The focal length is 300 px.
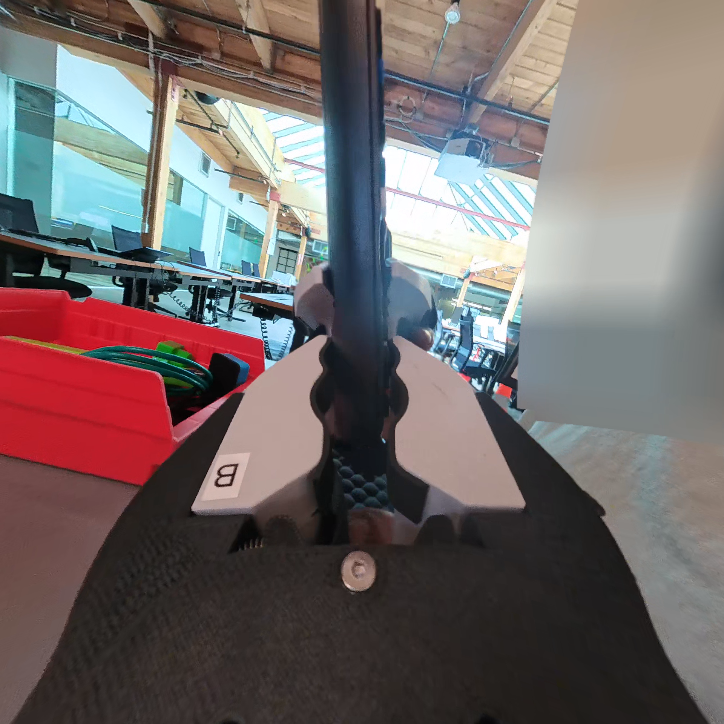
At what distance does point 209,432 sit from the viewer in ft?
0.26

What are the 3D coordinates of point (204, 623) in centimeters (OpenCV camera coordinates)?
(-2.3, 3.8, 4.4)

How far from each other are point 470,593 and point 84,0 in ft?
20.57

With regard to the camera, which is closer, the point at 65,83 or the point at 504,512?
the point at 504,512

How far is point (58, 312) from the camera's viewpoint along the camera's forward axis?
0.41 meters

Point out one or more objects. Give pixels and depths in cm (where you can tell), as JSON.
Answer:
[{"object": "green cable", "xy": [157, 364]}, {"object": "red bin", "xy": [78, 411], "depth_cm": 22.6}]

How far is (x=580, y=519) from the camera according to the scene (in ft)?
0.20

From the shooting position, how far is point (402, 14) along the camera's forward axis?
9.117ft

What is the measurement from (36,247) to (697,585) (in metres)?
2.60

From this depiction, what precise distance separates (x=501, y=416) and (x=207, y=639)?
3.03 inches

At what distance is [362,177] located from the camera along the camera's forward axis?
10.0 centimetres

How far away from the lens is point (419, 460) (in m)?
0.07

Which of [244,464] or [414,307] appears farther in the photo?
[414,307]

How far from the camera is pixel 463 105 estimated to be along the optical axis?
3563 millimetres

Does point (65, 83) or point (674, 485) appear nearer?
point (674, 485)

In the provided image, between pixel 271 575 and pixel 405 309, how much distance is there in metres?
0.12

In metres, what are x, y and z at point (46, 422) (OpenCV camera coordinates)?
(-0.239, 0.046, 0.230)

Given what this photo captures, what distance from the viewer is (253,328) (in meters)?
4.87
